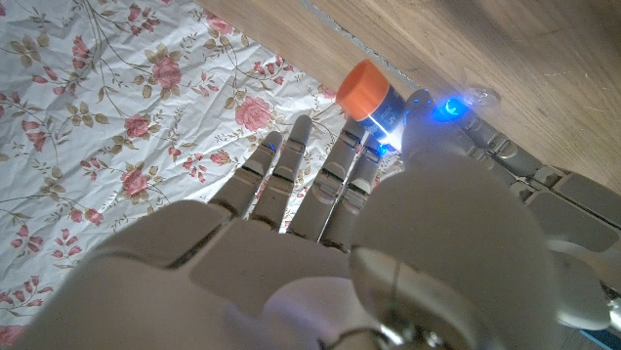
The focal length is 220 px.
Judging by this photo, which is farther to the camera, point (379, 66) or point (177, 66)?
point (177, 66)

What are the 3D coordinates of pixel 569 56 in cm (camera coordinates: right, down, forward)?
(22.5, -9.5, 18.9)

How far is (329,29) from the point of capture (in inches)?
12.74

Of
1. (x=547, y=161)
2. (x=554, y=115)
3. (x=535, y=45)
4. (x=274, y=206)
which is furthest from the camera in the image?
(x=547, y=161)

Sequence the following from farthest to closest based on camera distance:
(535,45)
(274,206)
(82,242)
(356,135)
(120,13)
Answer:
1. (82,242)
2. (120,13)
3. (535,45)
4. (356,135)
5. (274,206)

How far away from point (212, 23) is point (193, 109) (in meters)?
0.172

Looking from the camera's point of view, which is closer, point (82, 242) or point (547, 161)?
point (547, 161)

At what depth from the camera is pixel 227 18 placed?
1.504ft

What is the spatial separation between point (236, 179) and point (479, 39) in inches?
10.23

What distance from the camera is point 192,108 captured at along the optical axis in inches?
19.96

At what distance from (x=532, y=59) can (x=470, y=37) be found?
5.9 centimetres

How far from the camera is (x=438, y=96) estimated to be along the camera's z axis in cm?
35.6

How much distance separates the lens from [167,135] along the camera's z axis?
0.504 metres

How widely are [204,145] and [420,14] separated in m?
0.480

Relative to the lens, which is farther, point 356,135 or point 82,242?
point 82,242

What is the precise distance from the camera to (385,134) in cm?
13.0

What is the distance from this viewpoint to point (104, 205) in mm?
499

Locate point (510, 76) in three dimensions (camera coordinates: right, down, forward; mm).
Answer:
(222, -101, 243)

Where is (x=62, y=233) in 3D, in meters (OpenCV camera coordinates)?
(-0.546, 0.120, 0.490)

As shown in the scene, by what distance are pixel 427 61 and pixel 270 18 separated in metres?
0.255

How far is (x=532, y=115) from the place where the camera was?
0.949ft

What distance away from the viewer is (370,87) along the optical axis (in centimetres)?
12.1

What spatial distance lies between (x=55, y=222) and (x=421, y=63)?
2.505ft
